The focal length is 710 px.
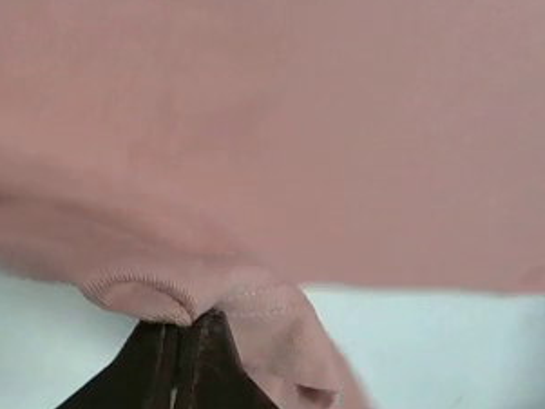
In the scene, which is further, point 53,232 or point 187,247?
point 187,247

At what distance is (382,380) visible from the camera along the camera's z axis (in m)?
0.424

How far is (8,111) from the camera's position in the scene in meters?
0.235

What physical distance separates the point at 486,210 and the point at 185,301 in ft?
1.020

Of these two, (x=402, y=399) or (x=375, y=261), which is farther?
(x=402, y=399)

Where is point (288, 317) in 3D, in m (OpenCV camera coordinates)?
(0.004, 0.033, 0.204)

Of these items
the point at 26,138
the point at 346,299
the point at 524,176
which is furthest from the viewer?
the point at 524,176

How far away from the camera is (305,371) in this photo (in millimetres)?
231

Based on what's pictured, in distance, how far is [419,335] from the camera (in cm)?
42.7

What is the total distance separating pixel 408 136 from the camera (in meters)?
0.356

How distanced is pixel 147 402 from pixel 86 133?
7.10 inches

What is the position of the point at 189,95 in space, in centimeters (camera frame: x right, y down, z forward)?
(-3.2, -4.2, 27.4)

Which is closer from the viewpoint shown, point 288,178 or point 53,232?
point 53,232

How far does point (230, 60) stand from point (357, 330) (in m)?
0.178

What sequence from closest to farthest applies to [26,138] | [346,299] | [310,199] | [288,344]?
[288,344]
[26,138]
[310,199]
[346,299]

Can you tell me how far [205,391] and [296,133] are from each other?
226mm

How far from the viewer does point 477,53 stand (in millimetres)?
363

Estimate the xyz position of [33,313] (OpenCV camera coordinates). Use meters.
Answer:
(-0.093, 0.043, 0.268)

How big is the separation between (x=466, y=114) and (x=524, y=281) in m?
0.146

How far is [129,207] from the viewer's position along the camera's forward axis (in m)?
0.272

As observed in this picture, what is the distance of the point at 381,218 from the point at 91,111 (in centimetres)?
17.0

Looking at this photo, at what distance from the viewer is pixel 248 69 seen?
11.28 inches

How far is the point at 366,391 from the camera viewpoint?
1.370 feet
